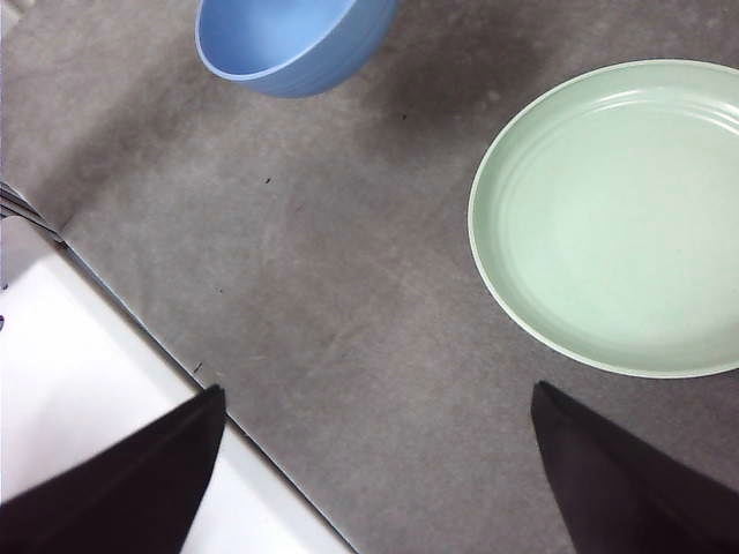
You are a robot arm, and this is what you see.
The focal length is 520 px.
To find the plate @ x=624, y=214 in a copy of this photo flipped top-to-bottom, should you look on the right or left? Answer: right
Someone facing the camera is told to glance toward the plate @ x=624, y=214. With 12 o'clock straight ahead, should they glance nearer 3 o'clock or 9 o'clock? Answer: 9 o'clock
